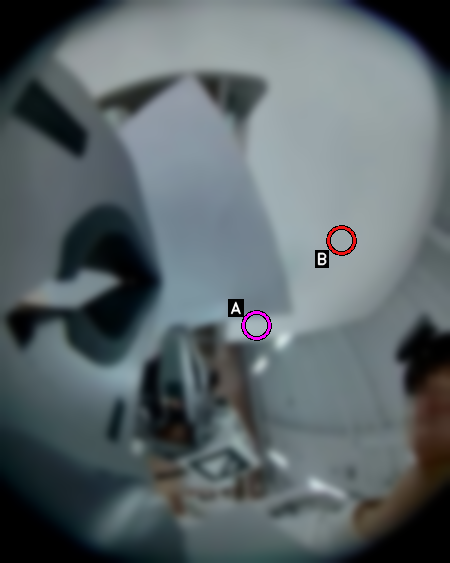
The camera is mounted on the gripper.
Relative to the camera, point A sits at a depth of 26.7 in.
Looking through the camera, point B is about 14.9 in away.
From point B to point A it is 21.5 in.
